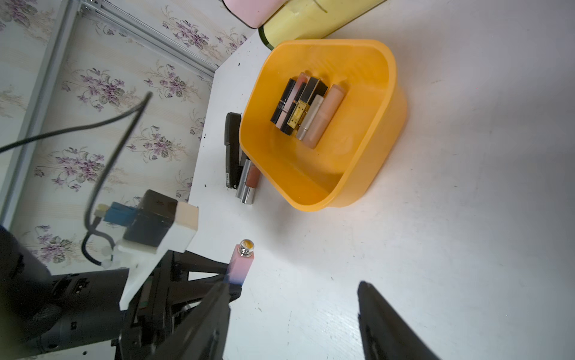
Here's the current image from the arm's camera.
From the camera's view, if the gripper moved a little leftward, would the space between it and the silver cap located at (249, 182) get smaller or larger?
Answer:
smaller
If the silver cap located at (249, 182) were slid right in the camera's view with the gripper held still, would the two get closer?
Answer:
yes
